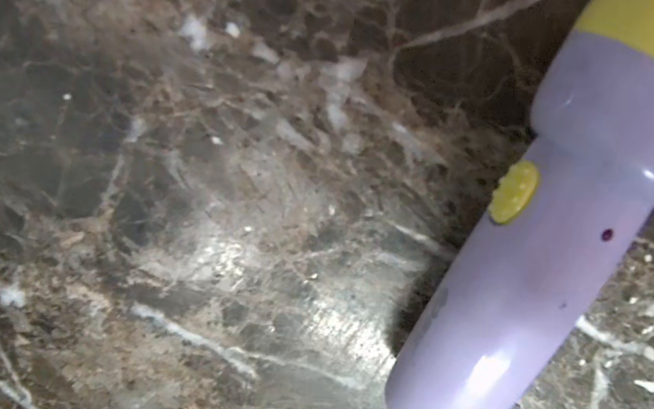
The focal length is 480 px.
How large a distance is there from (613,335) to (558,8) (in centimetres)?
9.9

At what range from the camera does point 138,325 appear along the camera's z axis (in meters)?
0.17

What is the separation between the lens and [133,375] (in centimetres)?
17.4

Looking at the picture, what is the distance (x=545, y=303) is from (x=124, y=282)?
0.437 feet

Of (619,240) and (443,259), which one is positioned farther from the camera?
(443,259)

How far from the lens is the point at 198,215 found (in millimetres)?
158

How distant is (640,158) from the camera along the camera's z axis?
0.338 ft

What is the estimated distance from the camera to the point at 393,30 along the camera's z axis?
0.14 m

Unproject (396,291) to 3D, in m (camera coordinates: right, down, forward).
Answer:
(0.024, 0.028, 0.156)

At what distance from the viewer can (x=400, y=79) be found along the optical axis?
14.2cm

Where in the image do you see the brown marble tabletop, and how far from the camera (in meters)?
(80, 191), 0.161 meters

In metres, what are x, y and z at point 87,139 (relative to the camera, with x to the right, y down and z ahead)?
(-0.071, -0.017, 0.157)

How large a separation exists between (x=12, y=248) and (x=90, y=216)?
3.0cm

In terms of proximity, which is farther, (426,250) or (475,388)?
(426,250)

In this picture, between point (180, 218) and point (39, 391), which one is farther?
point (39, 391)

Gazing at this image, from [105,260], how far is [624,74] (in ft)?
0.52

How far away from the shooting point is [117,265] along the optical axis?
0.542ft

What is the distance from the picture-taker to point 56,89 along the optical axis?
0.509 feet
